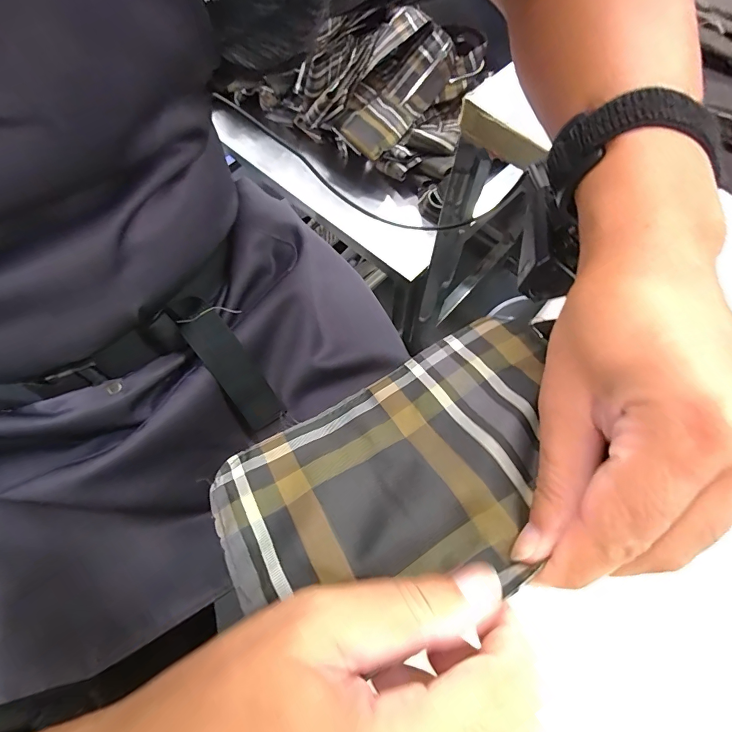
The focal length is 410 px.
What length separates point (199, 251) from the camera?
1.099 ft

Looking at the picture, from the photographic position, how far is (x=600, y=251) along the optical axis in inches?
6.49

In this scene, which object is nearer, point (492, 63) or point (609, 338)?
point (609, 338)

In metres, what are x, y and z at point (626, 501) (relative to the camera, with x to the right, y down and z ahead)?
(0.080, 0.042, 0.128)

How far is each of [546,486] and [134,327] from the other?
0.302 m

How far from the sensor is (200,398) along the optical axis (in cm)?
33.4

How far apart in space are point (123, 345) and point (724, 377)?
0.358m

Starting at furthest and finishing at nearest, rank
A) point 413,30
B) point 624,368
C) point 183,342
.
point 413,30 → point 183,342 → point 624,368

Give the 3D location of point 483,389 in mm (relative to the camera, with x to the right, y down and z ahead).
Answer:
(62, 12, 219)

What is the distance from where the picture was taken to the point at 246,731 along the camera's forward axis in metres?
0.101

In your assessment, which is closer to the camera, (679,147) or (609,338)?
(609,338)

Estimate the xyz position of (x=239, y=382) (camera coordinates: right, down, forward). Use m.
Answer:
(-0.104, 0.013, 0.338)

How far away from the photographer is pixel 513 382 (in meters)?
0.215

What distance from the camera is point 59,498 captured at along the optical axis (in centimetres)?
31.8

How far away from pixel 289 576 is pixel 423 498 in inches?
2.60

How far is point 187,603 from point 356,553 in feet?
0.781

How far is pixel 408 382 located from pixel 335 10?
23.6cm

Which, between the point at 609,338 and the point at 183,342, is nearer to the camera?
the point at 609,338

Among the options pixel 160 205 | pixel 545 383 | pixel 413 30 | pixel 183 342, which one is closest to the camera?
pixel 545 383

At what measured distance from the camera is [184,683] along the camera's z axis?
0.114 meters

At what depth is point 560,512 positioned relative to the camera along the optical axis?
0.501 feet

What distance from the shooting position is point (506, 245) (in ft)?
3.536

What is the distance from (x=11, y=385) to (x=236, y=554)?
0.259 m
